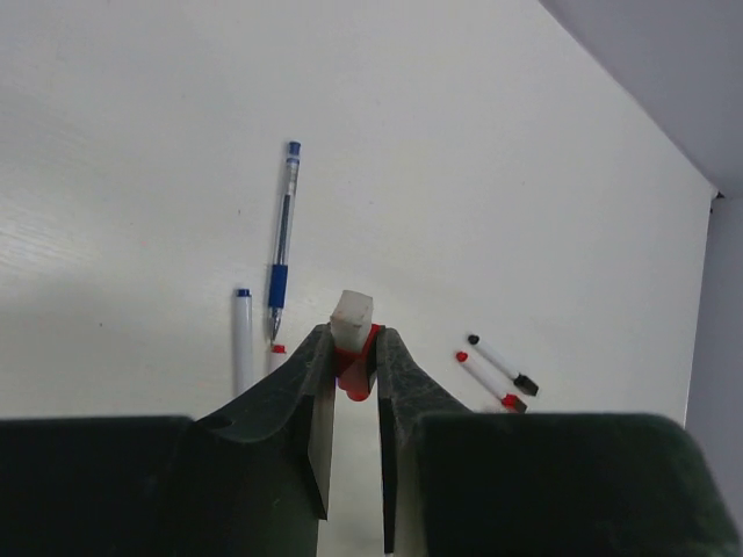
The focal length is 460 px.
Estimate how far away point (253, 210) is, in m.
0.297
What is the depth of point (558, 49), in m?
0.491
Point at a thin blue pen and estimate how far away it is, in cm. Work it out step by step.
Location: (276, 290)
Opposite edges: (272, 341), (293, 142)
Size in pixels = sqrt((293 - 272)**2 + (341 - 142)**2) = 200 px
Real size ~ 13.6 cm
Depth = focal length * real size / size in pixels = 460 * 13.6 / 200 = 31.3 cm
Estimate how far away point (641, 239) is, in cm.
59.3
